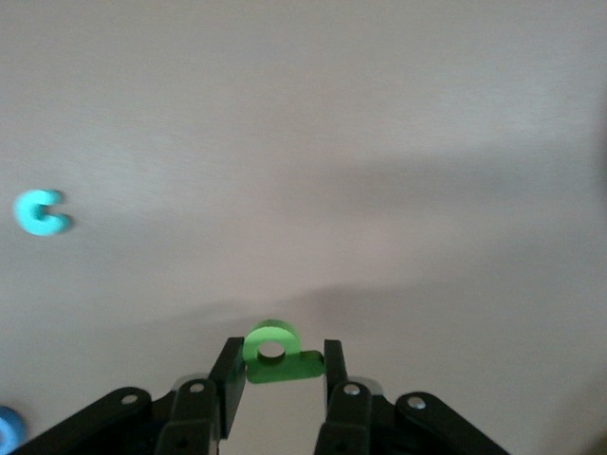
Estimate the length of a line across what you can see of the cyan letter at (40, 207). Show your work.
Actual span ≈ 2.6 cm
Edges: (36, 189), (48, 235)
Apparent span = √((48 - 36)² + (235 - 189)²) = 48 px
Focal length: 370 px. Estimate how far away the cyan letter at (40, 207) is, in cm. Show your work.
Distance from the camera = focal length × actual span / apparent span = 370 × 2.6 / 48 = 20.0 cm
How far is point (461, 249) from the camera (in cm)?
21.3
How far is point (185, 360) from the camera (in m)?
0.220
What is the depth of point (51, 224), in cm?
19.9
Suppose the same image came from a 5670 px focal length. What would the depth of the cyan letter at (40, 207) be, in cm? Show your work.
Distance from the camera = focal length × actual span / apparent span = 5670 × 2.6 / 48 = 307.1 cm
